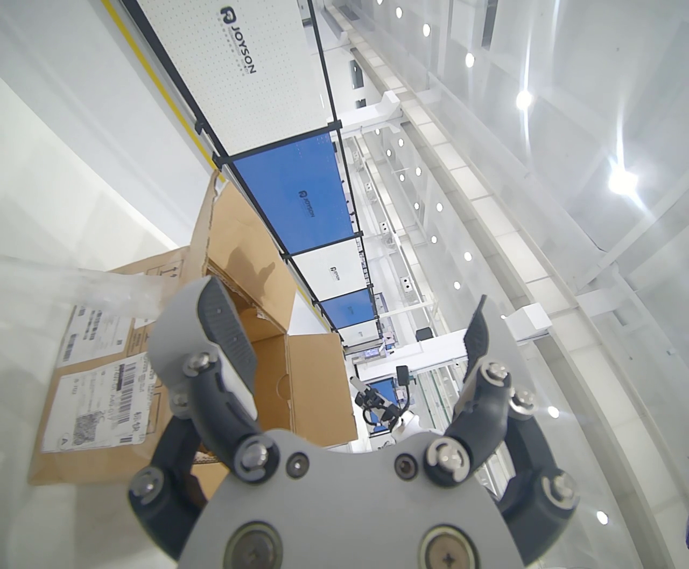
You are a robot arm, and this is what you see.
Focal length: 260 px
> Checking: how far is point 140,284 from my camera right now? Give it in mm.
310
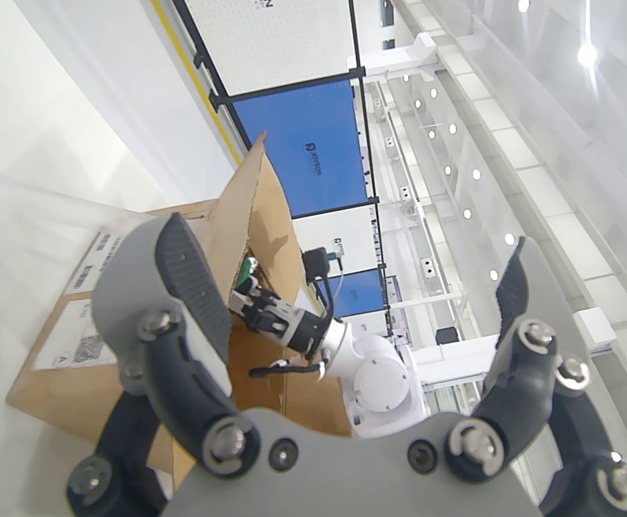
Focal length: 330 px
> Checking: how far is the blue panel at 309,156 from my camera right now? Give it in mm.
2922
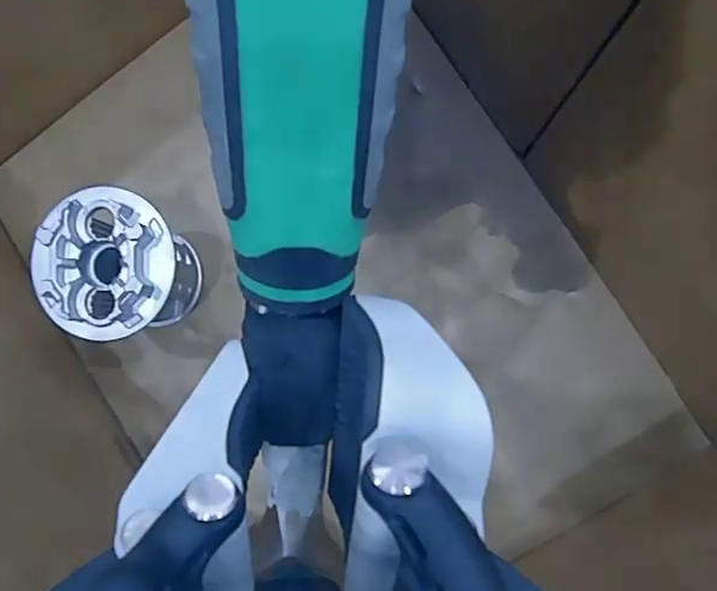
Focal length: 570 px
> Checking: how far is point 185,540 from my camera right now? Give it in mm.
74
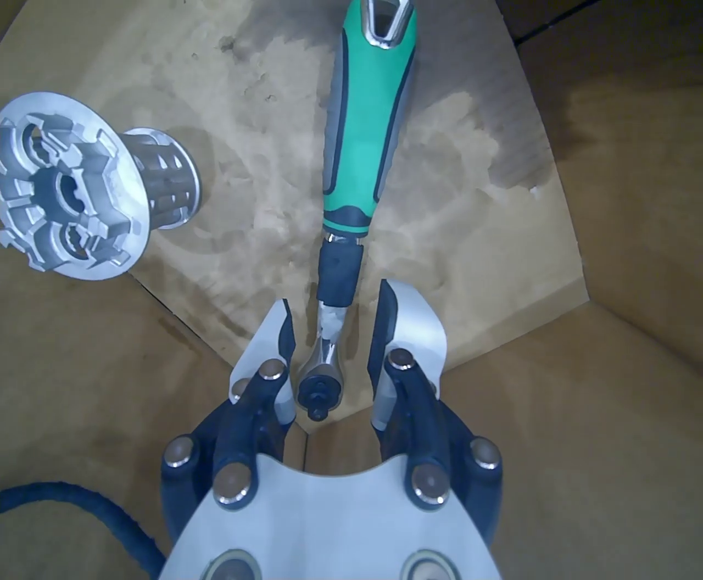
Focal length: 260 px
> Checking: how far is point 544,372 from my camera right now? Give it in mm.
141
